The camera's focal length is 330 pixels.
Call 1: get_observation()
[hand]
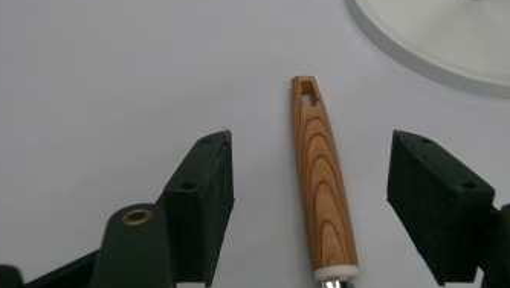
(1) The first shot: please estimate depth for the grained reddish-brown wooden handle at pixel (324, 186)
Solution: 16.0 centimeters
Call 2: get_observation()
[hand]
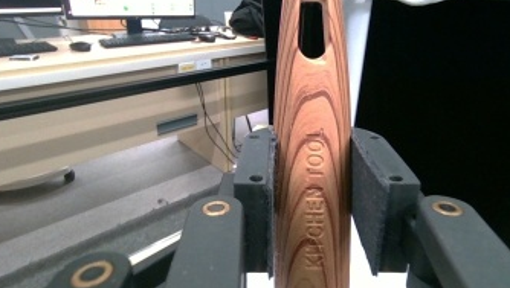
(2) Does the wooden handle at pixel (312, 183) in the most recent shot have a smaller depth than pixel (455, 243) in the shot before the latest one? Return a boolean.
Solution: false
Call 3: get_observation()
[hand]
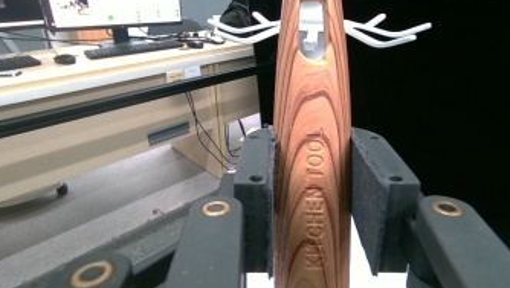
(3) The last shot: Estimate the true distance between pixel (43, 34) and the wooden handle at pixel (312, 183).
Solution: 212.4 centimeters
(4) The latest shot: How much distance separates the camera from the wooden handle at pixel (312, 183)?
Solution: 9.5 centimeters
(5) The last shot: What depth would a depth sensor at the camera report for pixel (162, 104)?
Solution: 154.7 centimeters
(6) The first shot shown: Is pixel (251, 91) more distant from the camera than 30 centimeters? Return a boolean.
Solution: false
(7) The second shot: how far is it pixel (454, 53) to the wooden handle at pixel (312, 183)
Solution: 113.7 centimeters
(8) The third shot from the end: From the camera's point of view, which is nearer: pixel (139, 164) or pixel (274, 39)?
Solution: pixel (139, 164)
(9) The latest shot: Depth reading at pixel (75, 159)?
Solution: 139.8 centimeters
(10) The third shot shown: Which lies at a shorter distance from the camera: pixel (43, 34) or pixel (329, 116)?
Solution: pixel (329, 116)
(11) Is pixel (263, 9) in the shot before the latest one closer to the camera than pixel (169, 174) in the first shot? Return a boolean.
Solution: false
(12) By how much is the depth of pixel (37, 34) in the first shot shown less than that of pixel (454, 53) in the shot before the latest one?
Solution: 76.6 centimeters
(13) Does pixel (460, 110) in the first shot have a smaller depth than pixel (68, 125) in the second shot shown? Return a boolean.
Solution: true
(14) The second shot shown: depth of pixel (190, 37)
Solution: 169.3 centimeters
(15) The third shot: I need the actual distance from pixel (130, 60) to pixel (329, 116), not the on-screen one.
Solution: 151.4 centimeters
